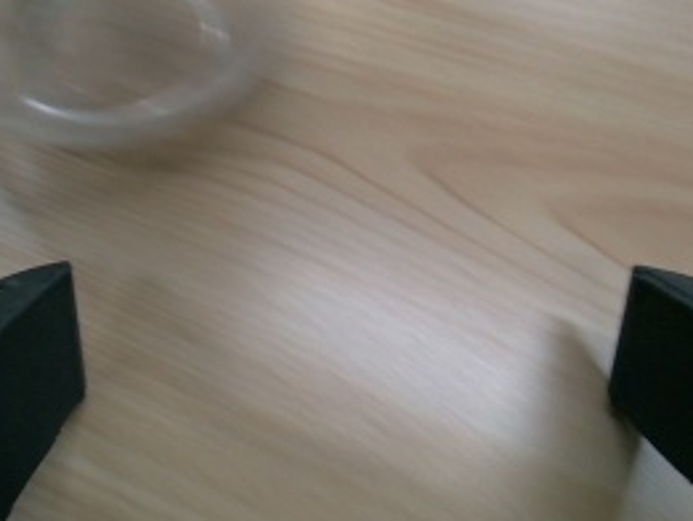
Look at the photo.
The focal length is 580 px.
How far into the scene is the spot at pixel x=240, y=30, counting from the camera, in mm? Around 131 mm.
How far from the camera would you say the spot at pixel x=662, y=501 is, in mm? Around 97 mm.
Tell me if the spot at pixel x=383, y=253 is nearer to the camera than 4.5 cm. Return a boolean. False
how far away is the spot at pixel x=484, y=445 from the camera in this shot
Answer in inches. Around 3.9 in.
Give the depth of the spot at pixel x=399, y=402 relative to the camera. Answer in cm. Around 10.0 cm.
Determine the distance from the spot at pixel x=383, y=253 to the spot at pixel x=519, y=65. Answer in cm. Around 5.7 cm.
